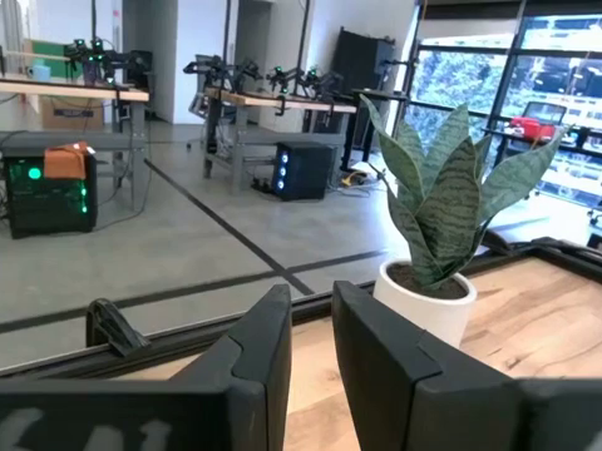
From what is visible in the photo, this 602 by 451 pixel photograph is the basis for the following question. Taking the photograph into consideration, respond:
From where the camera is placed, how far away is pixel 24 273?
1986mm

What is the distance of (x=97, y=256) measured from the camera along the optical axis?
2.26 metres

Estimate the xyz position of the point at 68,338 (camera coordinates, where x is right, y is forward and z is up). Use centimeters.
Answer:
(-96.4, 160.5, -47.0)

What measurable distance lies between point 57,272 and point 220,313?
923mm

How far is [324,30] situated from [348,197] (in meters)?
2.07

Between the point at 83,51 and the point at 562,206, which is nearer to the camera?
the point at 83,51

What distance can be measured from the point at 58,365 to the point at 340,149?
3.80 metres

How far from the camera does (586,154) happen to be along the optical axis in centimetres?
402.0

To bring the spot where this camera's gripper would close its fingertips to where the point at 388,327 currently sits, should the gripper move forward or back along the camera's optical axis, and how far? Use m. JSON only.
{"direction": "back", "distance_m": 0.032}

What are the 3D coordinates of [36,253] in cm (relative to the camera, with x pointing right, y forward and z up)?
(-149.7, 218.9, -16.0)

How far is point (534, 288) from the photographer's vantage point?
63.2 cm

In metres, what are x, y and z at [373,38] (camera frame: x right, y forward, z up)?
(0.837, 4.846, 2.202)

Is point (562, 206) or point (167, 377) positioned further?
point (562, 206)

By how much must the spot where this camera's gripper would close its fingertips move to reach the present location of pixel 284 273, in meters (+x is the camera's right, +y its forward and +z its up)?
(-0.106, 2.281, -0.264)

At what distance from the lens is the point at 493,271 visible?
671 mm

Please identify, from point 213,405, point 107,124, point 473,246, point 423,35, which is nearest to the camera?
point 213,405

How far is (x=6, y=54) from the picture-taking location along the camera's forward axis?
8.379 ft

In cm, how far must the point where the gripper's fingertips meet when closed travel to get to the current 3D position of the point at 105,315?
29.6

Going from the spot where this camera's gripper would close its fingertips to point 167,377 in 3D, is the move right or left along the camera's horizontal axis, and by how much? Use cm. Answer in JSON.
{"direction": "left", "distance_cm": 11.5}

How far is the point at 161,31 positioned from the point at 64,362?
18.825 feet

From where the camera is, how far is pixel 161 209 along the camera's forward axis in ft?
10.05

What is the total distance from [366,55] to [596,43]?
2.14 meters

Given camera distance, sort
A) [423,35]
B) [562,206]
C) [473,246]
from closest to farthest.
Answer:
[473,246]
[562,206]
[423,35]

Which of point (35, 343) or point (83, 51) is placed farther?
point (83, 51)

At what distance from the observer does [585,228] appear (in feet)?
11.30

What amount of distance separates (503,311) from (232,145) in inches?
127.59

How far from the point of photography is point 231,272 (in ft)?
7.59
